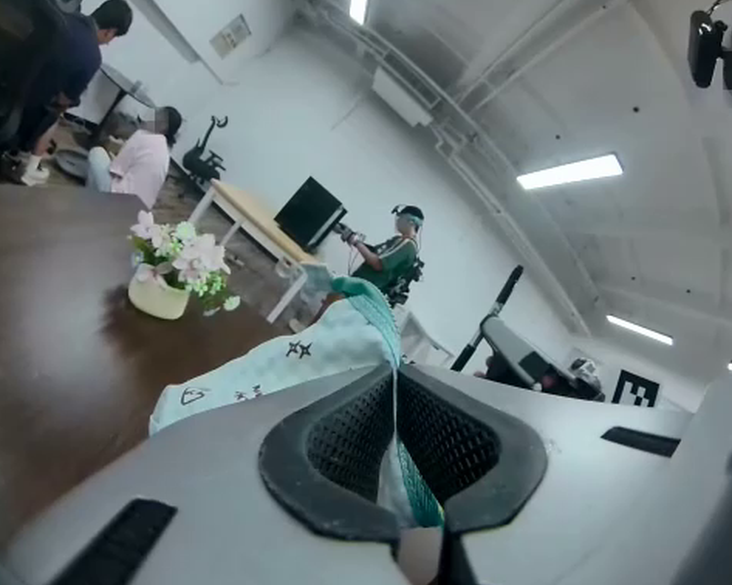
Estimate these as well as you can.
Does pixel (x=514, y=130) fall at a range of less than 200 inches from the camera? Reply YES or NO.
YES

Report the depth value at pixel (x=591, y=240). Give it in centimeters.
Estimated at 290.1 centimeters.

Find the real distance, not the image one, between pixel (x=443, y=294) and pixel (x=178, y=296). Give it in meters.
It's about 3.670 meters.

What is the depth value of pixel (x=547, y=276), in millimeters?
Its depth is about 3403 millimeters.

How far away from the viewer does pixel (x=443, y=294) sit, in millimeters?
3704 millimeters, roughly.

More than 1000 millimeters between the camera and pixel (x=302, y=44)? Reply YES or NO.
YES

